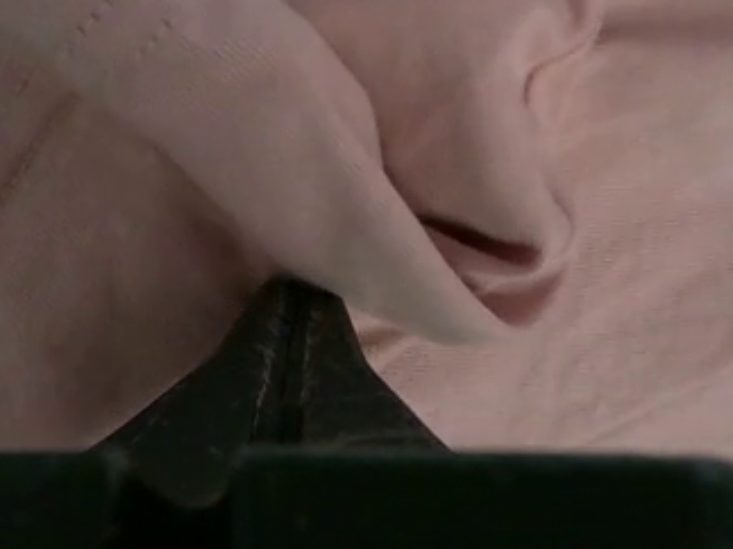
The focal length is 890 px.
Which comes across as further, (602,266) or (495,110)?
(602,266)

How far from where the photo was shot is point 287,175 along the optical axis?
13.1 centimetres

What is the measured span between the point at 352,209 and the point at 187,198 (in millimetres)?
25

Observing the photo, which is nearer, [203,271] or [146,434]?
[146,434]

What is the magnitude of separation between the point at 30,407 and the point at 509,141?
8.8cm

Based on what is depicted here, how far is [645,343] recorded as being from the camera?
17.5 centimetres

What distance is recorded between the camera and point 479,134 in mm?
135

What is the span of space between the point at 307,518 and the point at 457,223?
0.11 m

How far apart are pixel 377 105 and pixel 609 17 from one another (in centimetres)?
4.1

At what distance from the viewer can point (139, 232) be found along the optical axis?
137mm

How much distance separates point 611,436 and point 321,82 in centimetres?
10.3

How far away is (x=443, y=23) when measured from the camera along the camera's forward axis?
12.7cm

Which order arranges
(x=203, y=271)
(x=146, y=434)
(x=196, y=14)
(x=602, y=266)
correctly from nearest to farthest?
(x=146, y=434)
(x=196, y=14)
(x=203, y=271)
(x=602, y=266)

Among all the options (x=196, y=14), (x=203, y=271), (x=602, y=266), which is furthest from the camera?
(x=602, y=266)

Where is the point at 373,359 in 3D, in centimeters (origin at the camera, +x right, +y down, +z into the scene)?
(0.1, 1.5, 16.3)

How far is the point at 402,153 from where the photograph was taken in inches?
5.43

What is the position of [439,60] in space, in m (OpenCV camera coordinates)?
(0.011, -0.032, 0.130)

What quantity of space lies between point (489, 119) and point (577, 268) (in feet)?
0.14

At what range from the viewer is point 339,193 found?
13.3cm

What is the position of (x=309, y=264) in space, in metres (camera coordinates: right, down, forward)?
(-0.009, -0.002, 0.140)

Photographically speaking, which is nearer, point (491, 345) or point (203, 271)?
point (203, 271)

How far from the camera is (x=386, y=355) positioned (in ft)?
0.54

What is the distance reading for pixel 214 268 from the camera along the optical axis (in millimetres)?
143
